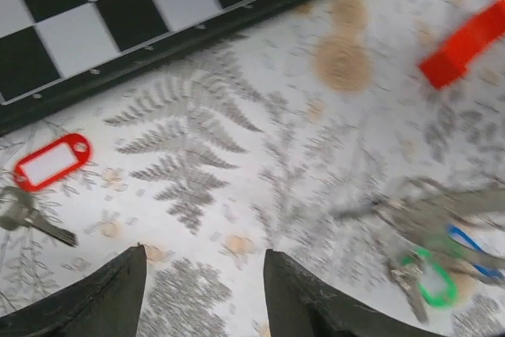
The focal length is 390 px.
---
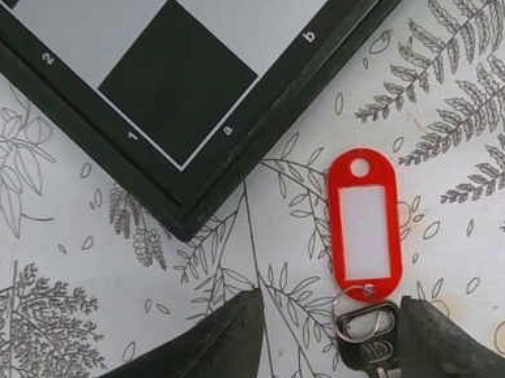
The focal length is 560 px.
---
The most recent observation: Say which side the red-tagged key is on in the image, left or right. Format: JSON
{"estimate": "right"}
